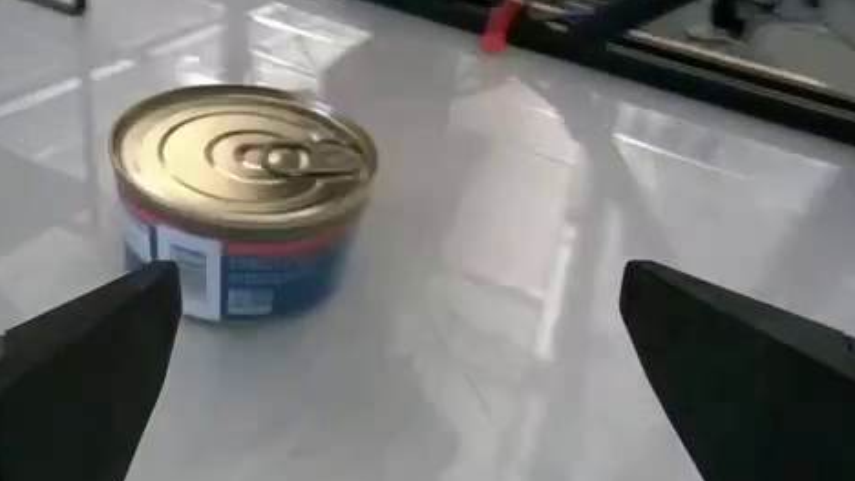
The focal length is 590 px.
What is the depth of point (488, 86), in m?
0.398
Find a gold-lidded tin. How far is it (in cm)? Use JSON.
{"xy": [245, 167], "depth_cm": 17.3}
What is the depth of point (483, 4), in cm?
50.1
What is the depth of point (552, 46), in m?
0.470
